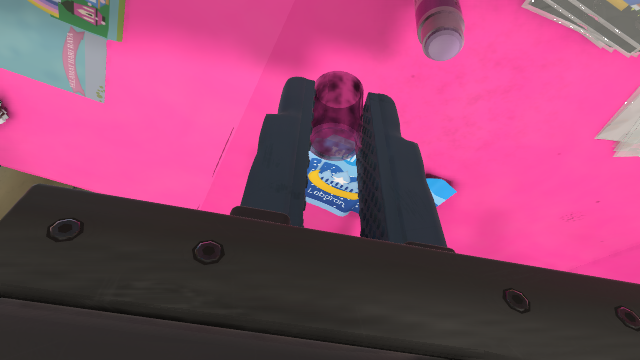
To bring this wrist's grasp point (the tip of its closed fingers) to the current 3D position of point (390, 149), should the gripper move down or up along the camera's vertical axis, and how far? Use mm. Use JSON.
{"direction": "down", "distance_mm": 18}

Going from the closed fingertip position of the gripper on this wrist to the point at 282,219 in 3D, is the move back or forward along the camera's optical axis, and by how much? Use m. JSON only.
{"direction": "back", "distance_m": 0.069}

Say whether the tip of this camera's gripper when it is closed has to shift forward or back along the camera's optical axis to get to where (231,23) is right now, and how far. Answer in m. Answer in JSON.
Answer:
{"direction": "forward", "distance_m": 0.088}

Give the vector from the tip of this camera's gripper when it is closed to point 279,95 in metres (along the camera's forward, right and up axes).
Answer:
(0.131, -0.035, 0.033)

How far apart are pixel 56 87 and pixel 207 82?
0.383 ft

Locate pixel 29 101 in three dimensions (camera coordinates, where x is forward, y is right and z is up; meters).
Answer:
(0.306, -0.225, 0.061)

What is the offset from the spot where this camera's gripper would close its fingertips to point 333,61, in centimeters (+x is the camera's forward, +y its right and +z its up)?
(10.4, 0.3, 4.9)

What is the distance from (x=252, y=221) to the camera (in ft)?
0.22

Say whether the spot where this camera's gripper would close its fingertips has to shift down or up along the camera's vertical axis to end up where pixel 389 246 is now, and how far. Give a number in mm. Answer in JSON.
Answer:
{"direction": "down", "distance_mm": 39}

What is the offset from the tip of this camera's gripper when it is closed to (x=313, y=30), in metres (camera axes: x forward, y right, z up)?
(0.088, -0.010, 0.063)

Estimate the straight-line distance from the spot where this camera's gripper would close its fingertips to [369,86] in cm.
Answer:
12.7

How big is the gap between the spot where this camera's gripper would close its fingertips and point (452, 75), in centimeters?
13.9

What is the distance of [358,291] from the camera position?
0.06 metres

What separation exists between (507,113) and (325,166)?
0.15 m

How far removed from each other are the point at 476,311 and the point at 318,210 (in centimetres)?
34.1

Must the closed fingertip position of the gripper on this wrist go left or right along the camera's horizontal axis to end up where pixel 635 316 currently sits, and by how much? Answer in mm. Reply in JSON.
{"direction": "right", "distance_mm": 48}

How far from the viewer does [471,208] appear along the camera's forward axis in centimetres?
37.8

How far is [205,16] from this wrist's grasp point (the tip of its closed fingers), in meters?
0.13

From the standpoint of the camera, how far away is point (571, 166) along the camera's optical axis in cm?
31.8

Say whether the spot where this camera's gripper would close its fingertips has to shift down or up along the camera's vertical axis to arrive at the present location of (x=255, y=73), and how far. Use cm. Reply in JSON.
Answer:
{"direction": "up", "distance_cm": 4.5}
